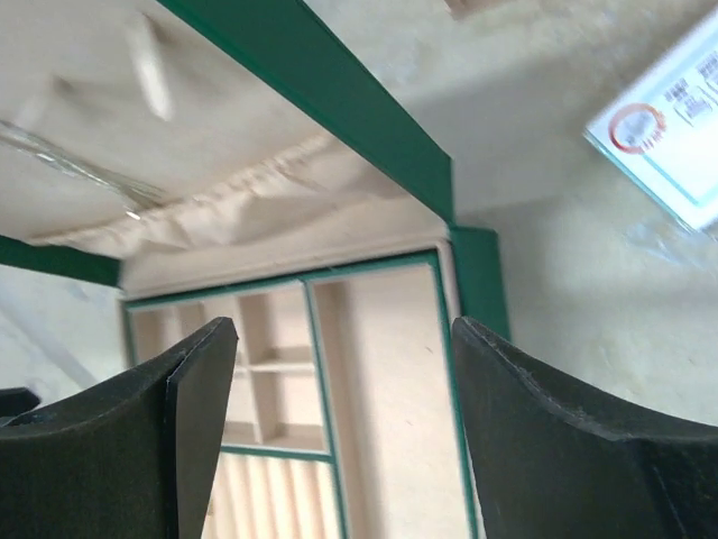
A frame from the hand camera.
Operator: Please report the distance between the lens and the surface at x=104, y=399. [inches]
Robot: approx. 3.3 in
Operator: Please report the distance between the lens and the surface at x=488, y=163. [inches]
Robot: approx. 9.6 in
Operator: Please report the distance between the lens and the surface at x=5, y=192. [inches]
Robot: approx. 8.2 in
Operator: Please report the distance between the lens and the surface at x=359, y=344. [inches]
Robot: approx. 9.3 in
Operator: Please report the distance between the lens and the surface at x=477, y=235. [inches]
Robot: approx. 8.6 in
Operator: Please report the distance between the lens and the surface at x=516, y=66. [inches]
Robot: approx. 9.3 in
